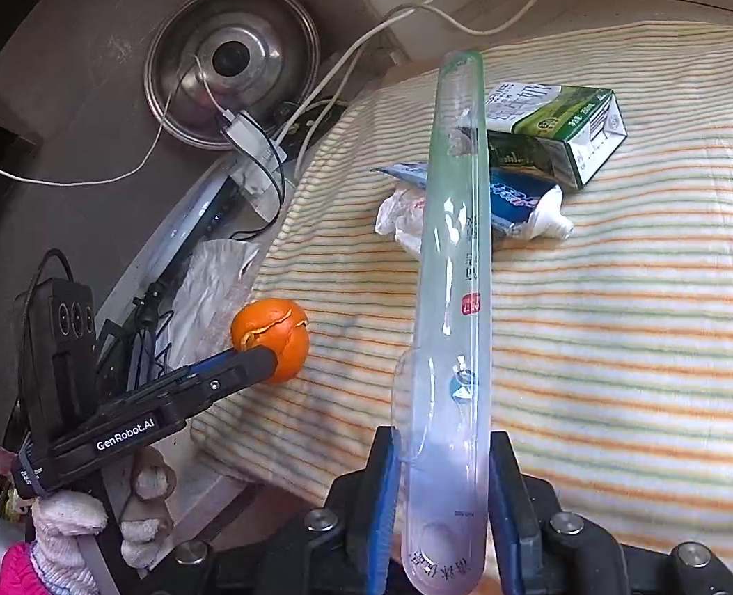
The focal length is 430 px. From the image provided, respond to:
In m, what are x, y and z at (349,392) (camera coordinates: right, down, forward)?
(-0.012, 0.061, 0.274)

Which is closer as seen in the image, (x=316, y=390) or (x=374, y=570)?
(x=374, y=570)

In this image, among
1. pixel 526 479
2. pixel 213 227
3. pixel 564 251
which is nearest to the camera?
pixel 526 479

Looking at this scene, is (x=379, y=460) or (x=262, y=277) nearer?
(x=379, y=460)

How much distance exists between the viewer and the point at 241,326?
248 mm

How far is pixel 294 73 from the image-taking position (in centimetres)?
66.9

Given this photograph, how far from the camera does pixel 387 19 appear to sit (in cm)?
47.3

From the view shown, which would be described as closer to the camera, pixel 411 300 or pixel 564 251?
pixel 564 251

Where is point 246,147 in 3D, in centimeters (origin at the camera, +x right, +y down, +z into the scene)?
(-15.8, -19.1, 51.0)

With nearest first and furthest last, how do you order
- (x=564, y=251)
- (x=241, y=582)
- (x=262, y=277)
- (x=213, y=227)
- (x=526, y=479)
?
(x=241, y=582) < (x=526, y=479) < (x=564, y=251) < (x=262, y=277) < (x=213, y=227)

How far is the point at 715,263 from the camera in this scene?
157 millimetres

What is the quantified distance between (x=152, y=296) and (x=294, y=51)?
0.461m

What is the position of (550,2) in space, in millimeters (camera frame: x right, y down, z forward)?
(246, -446, 480)

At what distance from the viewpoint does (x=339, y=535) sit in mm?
73

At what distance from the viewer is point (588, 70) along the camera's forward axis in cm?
30.8

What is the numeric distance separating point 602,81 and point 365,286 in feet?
0.874

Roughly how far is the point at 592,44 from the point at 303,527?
0.456 meters

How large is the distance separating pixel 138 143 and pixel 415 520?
78.4 cm

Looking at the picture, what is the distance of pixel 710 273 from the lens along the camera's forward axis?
6.16 inches

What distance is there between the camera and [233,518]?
395mm

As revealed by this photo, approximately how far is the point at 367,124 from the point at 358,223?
6.86 inches

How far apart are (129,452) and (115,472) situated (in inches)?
1.77

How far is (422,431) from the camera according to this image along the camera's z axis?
4.33 inches
